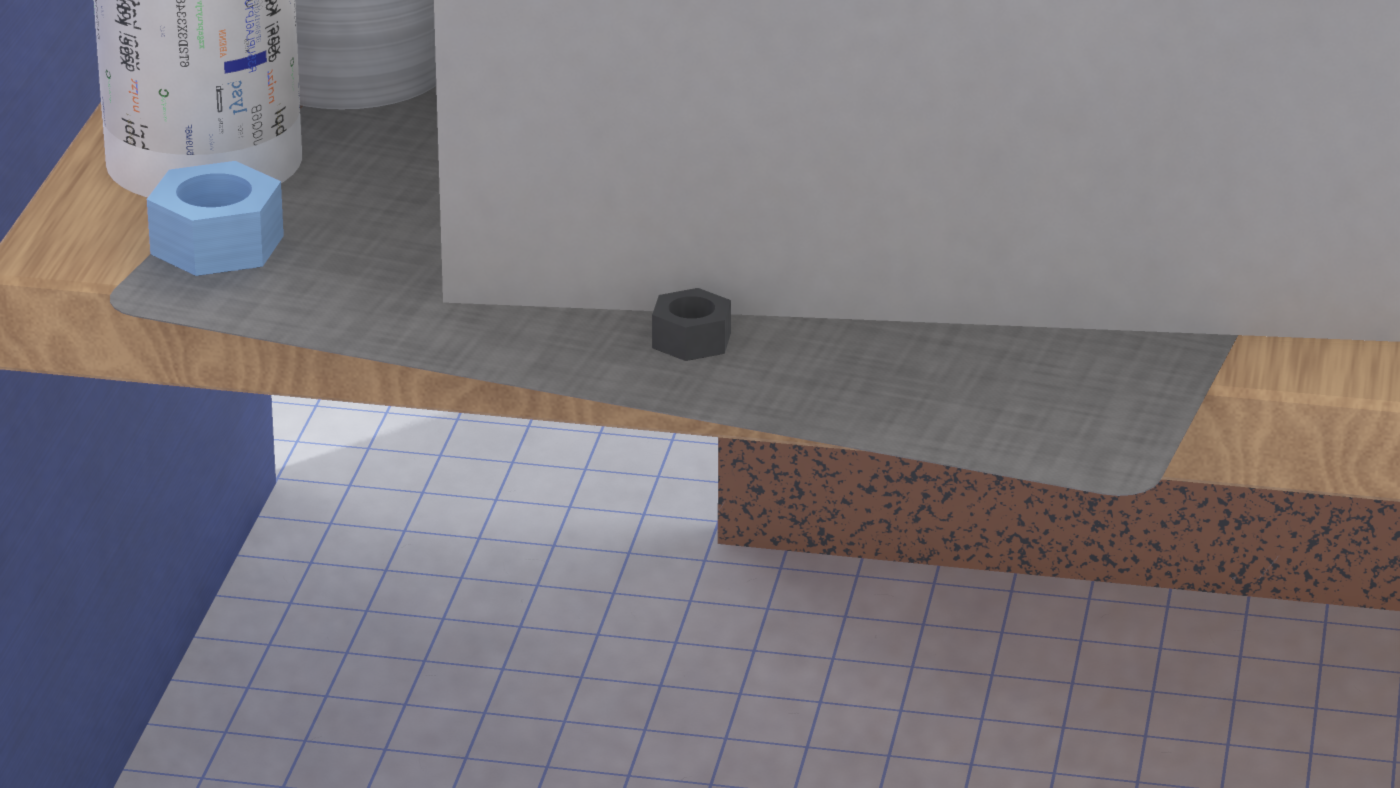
[request] The spot at pixel column 595, row 778 is how far from the spot at pixel column 1369, row 125? (in mm)
[reply] 1319 millimetres.
[request] Does the gap between the lens and the nut at column 215, row 218 exceed 2900 millimetres?
[reply] No.
[request] the depth at the spot at pixel column 654, row 437? (in mm)
[reply] 2701 millimetres.
[request] Checking: how far is the spot at pixel column 983, row 641 from my camera right now? (in mm)
[reply] 2496 millimetres.
